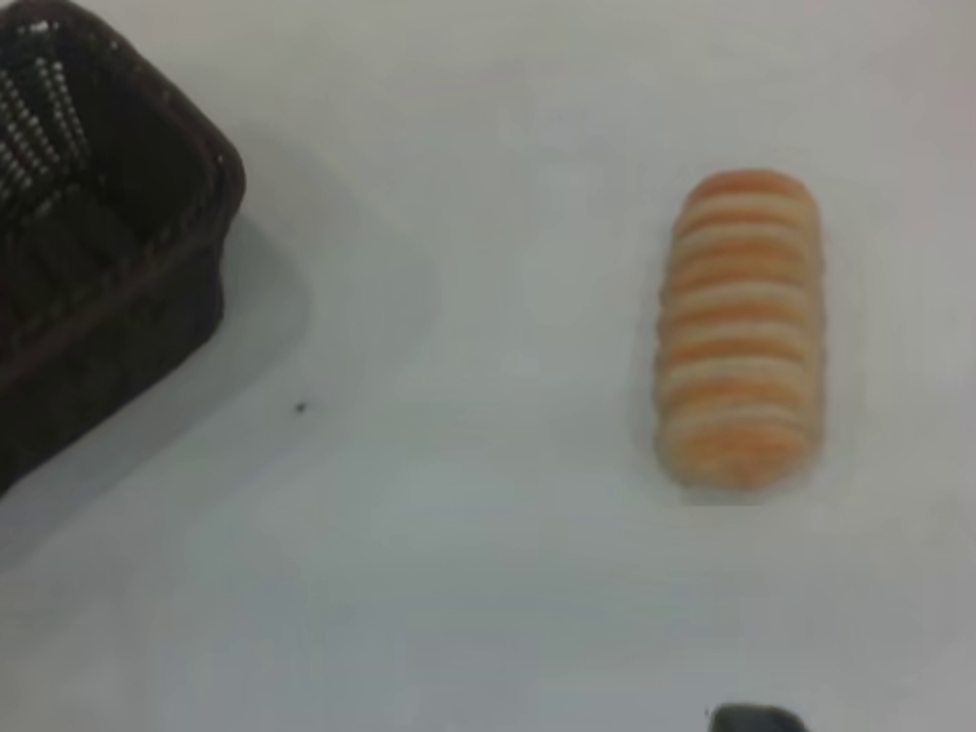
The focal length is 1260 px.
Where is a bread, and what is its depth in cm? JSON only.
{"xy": [740, 363], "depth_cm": 47.4}
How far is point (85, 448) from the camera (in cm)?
57.3
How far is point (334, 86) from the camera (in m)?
0.660
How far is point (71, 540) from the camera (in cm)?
55.1
